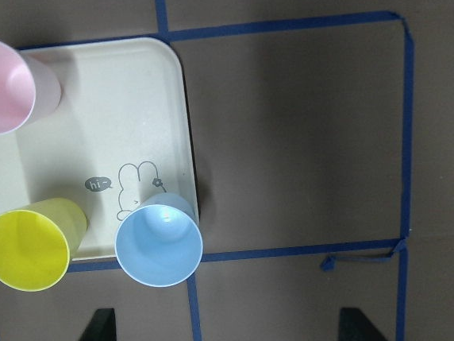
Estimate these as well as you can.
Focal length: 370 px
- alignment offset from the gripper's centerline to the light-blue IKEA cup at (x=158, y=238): Left: 6.1cm, down: 2.7cm
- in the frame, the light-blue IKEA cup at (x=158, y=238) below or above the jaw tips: Above
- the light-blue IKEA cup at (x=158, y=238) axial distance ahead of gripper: 23.2cm
